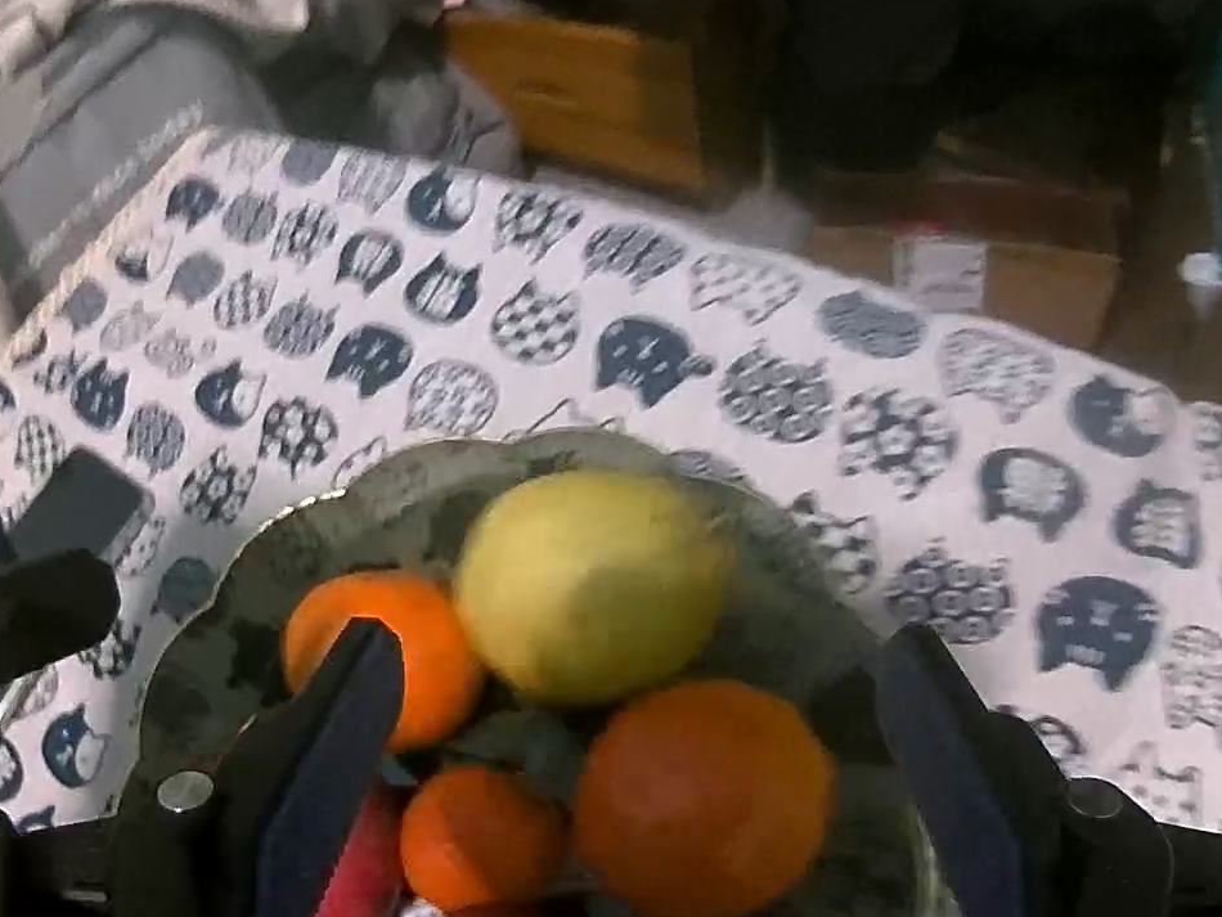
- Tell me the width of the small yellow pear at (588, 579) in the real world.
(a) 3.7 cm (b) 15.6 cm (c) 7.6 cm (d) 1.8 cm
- c
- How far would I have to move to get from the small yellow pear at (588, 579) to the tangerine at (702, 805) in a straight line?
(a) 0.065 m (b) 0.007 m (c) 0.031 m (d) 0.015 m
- a
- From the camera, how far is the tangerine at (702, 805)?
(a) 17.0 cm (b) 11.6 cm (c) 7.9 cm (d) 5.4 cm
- a
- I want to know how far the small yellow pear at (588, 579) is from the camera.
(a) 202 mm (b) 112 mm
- a
